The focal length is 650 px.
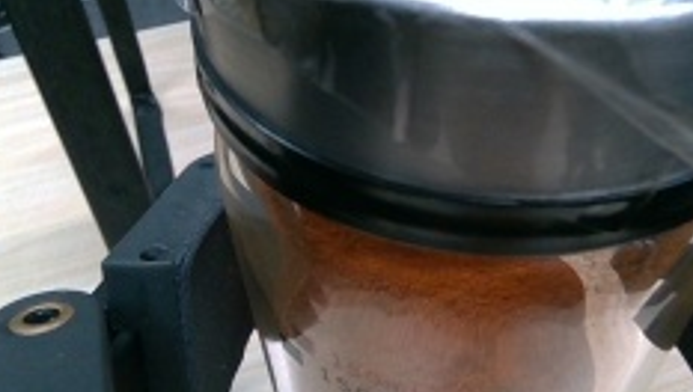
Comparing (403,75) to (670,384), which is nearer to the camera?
(403,75)

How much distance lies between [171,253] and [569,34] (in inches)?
2.05

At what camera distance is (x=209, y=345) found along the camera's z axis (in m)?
0.083

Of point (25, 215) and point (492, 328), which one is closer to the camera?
point (492, 328)

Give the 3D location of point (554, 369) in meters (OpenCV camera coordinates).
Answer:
(0.023, 0.019, 0.070)

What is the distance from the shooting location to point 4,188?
0.309m

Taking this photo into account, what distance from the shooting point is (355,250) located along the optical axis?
6.3 centimetres

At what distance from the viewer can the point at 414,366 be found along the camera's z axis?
7.1cm

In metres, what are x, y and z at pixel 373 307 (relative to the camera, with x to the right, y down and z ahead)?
(0.003, 0.011, 0.067)

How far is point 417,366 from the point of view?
0.070 meters

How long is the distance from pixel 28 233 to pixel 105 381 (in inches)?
9.86

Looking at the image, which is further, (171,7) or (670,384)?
(171,7)

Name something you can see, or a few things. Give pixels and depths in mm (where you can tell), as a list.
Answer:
- film-wrapped lid (513, 54)
- orange-powder jar (483, 295): 62 mm

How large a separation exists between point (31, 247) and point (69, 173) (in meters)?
0.047

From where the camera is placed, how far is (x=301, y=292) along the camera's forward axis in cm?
7.2

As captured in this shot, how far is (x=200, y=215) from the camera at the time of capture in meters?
0.086

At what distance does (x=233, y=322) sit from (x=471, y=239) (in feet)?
0.147

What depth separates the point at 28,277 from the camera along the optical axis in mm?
268
